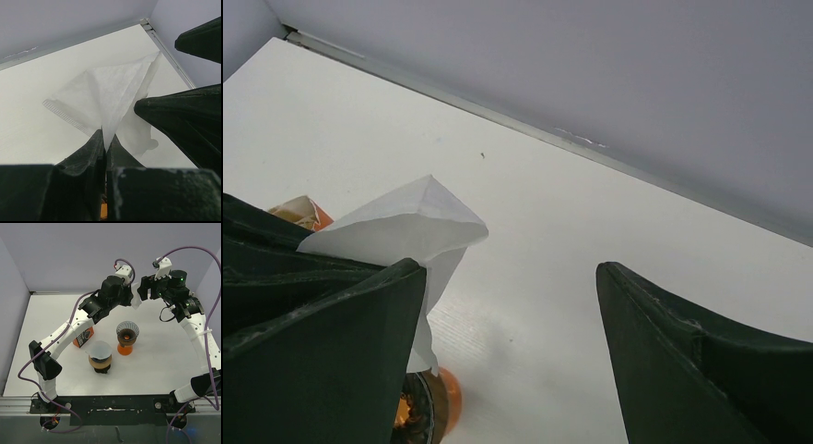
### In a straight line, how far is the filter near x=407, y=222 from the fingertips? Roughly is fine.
2 inches

